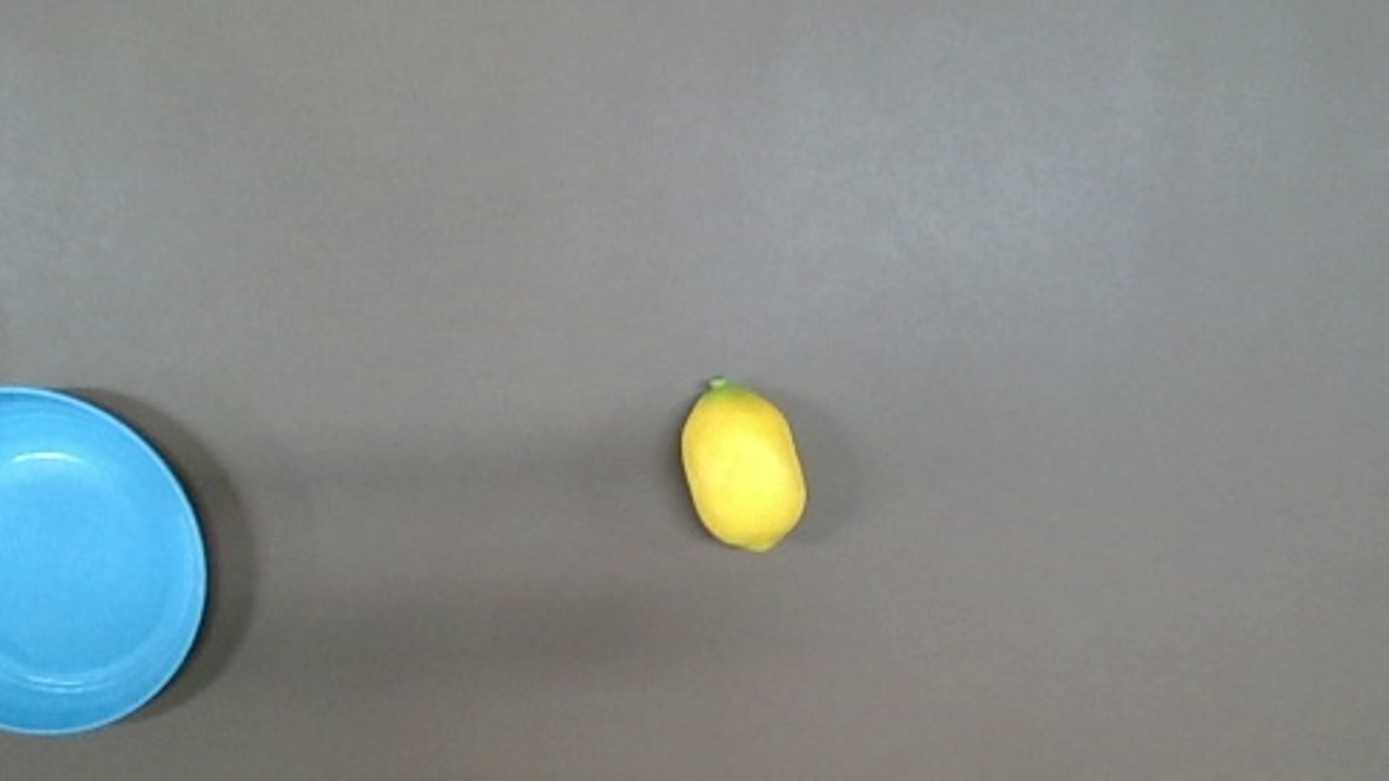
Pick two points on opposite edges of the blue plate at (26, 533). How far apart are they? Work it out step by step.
Real span ≈ 19.5 cm
Endpoints: (28, 389), (28, 731)
Span in the image = 731 − 389 = 342 px
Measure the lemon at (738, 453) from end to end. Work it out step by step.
Real span ≈ 9.3 cm
Endpoints: (717, 379), (766, 551)
Span in the image = √((766 − 717)² + (551 − 379)²) = 179 px
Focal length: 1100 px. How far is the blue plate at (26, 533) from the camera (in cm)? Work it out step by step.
Distance from the camera = focal length × real span / span in the image = 1100 × 19.5 / 342 = 62.7 cm
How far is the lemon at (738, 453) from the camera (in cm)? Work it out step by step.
Distance from the camera = focal length × real span / span in the image = 1100 × 9.3 / 179 = 57.2 cm
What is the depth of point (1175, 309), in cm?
59.0
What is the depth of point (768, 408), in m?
0.565
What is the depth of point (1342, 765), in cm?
62.7
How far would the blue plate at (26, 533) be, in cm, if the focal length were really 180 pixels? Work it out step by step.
Distance from the camera = focal length × real span / span in the image = 180 × 19.5 / 342 = 10.3 cm
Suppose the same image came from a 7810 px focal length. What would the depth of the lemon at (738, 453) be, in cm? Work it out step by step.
Distance from the camera = focal length × real span / span in the image = 7810 × 9.3 / 179 = 405.8 cm
